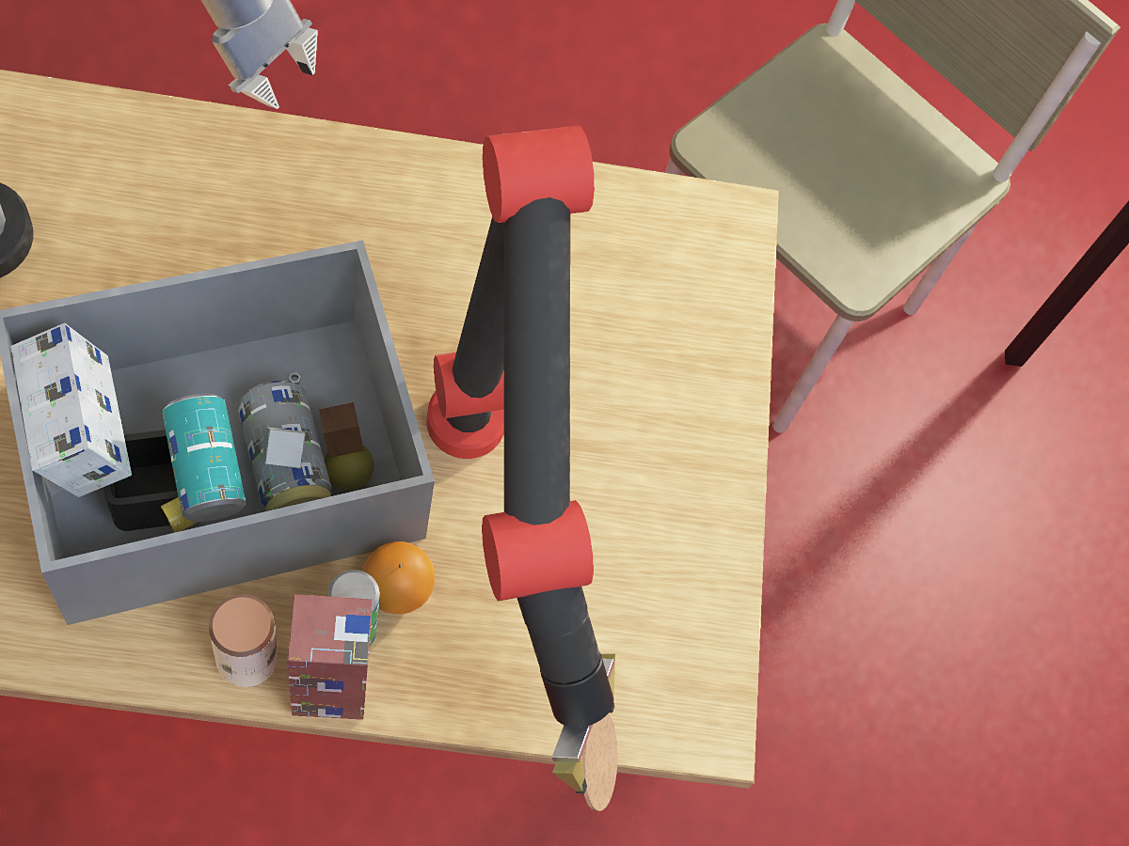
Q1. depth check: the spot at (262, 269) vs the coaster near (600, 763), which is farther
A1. The spot at (262, 269).

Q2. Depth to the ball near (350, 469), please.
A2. 5.8 ft.

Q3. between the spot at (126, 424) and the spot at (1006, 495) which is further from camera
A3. The spot at (1006, 495).

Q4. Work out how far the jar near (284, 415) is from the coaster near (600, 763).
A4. 1.9 ft.

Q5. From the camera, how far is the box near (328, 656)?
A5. 5.0 ft.

